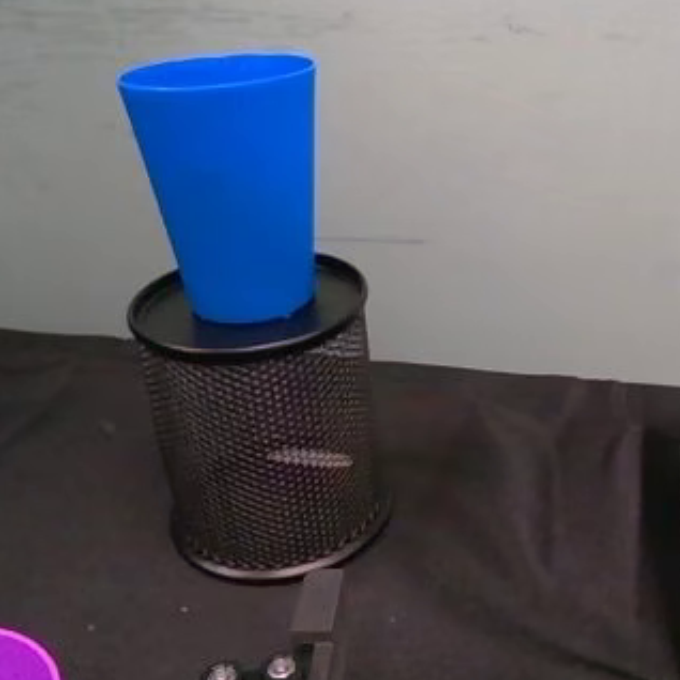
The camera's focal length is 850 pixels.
Input: Tell me how wide the blue cup located at (223, 122) is.
1) 5.1cm
2) 26.2cm
3) 8.8cm
4) 15.2cm
Output: 1
Input: Give the depth of the blue cup located at (223, 122) relative to the camera.
1) 24.8cm
2) 13.7cm
3) 45.0cm
Output: 1
Input: how long the blue cup located at (223, 122) in real life
1) 5.3cm
2) 9.4cm
Output: 2
